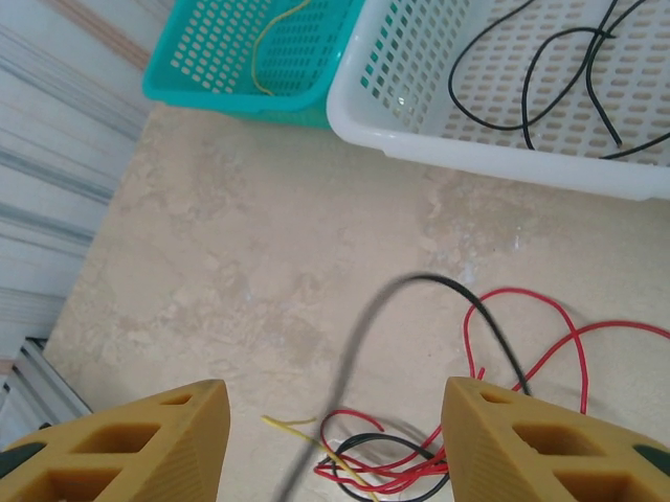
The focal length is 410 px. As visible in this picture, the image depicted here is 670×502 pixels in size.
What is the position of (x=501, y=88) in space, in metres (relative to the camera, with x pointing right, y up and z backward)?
(0.139, 0.132, -0.337)

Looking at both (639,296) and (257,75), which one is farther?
(257,75)

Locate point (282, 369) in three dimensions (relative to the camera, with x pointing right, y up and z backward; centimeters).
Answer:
(-4.7, -11.2, -38.2)

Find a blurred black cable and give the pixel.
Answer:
[356,337]

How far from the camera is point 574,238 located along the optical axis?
0.942ft

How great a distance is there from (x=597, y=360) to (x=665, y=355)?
3.5 cm

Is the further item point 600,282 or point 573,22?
point 573,22

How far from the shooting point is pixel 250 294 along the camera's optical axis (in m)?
0.43

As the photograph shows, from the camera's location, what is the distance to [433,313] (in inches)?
12.74

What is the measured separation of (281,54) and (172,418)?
503 mm

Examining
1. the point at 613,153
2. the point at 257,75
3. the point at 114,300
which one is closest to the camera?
the point at 613,153

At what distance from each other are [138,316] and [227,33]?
1.188 feet

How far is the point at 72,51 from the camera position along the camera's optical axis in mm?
586

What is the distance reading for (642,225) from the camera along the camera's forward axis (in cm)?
26.9

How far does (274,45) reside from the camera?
510mm

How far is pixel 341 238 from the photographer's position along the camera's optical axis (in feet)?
1.27

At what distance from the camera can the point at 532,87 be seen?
0.32m

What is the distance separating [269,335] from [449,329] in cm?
17.4
